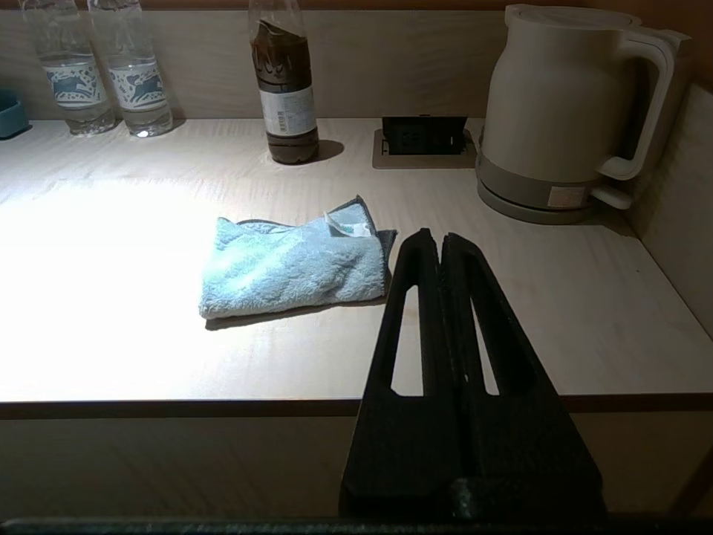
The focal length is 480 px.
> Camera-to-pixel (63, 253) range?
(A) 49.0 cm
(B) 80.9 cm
A
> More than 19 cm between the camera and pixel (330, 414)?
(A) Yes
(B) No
A
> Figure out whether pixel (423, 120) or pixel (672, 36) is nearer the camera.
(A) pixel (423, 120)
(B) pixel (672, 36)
B
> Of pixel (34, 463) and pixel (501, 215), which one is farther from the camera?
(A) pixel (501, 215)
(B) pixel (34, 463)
A
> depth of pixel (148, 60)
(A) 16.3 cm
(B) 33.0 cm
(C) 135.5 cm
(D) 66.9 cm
D
